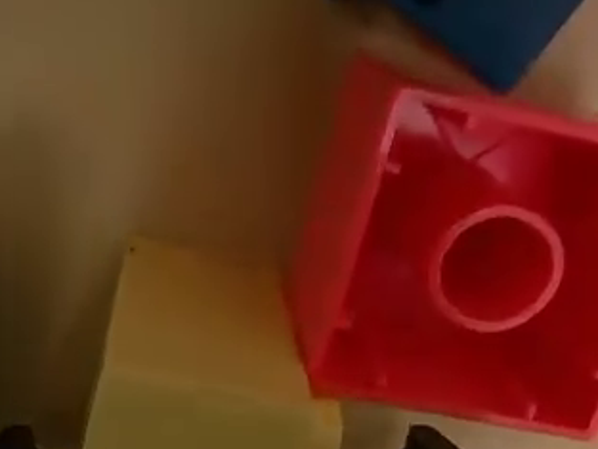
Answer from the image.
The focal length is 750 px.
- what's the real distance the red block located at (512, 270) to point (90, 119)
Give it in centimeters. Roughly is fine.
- I'd say 5 centimeters.
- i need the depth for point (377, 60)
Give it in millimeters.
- It's 83 millimeters away.
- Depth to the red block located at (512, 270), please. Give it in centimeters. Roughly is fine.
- It's 8 centimeters away.
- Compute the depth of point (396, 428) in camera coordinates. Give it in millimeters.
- It's about 104 millimeters away.
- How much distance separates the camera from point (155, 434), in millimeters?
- It's roughly 67 millimeters from the lens.
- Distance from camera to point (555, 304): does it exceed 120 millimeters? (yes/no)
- no
